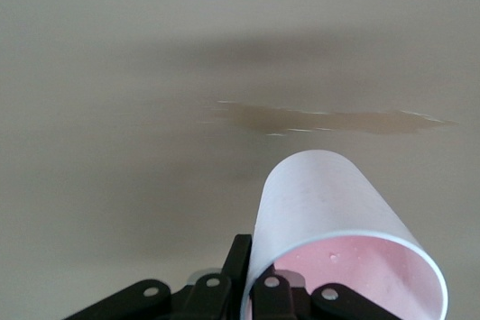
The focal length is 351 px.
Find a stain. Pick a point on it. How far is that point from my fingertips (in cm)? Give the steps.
Where the fingertips would meet: pixel (252, 256), depth: about 16.4 cm
Stain: pixel (334, 120), depth: about 40.8 cm
Forward = object depth - fingertip depth = 40.8 - 16.4 = 24.4 cm
Right of the fingertips: about 8.1 cm
Down from the fingertips: about -6.6 cm
Straight-line distance = sqrt(forward^2 + right^2 + down^2) = sqrt(24.4^2 + 8.1^2 + (-6.6)^2) = 26.5 cm
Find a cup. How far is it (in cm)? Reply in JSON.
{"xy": [330, 206], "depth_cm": 13.4}
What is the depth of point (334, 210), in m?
0.130
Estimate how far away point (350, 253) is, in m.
0.181
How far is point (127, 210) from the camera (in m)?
0.436
